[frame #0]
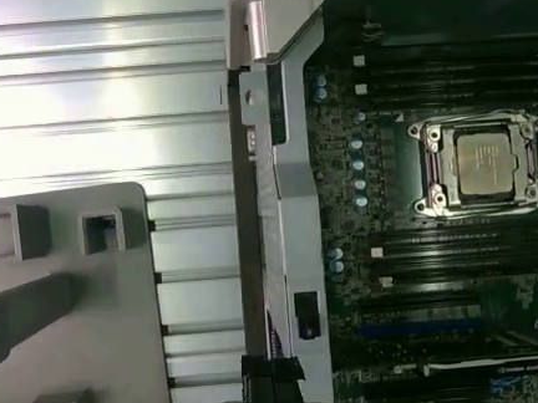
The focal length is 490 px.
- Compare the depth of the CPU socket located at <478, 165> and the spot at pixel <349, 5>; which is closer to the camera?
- The spot at pixel <349, 5>
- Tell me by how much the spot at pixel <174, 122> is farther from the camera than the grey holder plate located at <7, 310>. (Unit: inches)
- 5.2 inches
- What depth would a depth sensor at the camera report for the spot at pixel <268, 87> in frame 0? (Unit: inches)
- 8.8 inches
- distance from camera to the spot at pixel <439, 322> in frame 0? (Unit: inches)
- 14.4 inches
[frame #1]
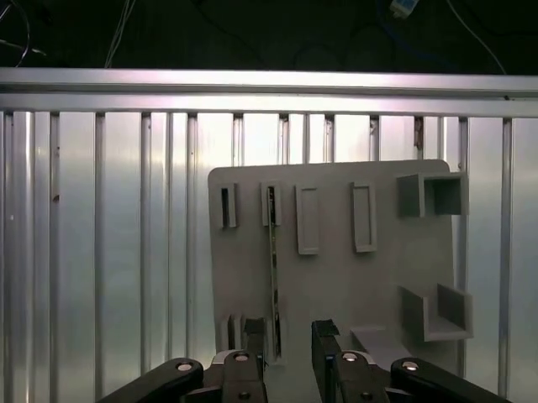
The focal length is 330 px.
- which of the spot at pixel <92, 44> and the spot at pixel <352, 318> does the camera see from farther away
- The spot at pixel <92, 44>
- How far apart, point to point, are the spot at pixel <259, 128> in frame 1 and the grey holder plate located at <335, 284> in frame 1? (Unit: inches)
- 5.9 inches
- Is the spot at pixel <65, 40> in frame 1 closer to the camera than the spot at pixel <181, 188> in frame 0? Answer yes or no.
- No
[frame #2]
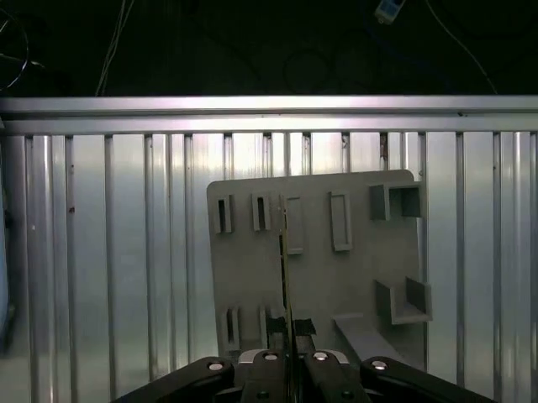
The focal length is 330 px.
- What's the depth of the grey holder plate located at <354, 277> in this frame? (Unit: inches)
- 13.0 inches
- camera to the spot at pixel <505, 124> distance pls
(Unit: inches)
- 13.5 inches
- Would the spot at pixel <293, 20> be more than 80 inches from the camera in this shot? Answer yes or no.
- No
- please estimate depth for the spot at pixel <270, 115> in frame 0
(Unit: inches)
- 8.8 inches
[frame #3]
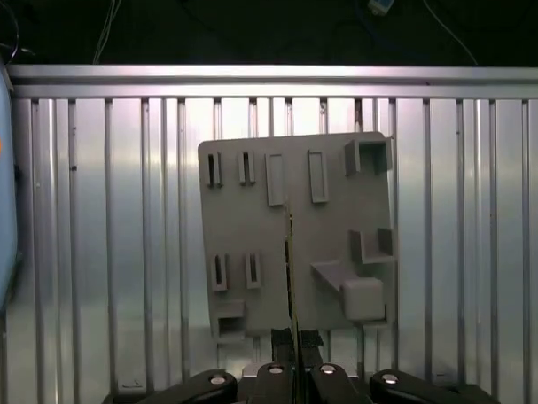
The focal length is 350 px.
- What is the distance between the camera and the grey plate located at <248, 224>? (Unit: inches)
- 15.1 inches
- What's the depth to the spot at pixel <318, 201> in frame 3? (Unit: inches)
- 14.8 inches
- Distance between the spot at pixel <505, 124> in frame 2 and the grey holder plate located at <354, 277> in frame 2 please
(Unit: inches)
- 8.9 inches
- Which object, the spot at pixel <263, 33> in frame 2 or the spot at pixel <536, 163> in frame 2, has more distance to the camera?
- The spot at pixel <263, 33> in frame 2
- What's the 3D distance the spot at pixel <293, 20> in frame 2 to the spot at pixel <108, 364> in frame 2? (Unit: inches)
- 46.3 inches
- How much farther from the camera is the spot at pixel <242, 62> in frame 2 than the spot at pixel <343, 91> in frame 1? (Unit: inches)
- 33.8 inches
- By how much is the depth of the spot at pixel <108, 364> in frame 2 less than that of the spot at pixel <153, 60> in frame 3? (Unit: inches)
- 34.7 inches
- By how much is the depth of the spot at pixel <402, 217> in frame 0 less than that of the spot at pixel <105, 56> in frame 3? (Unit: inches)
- 33.2 inches
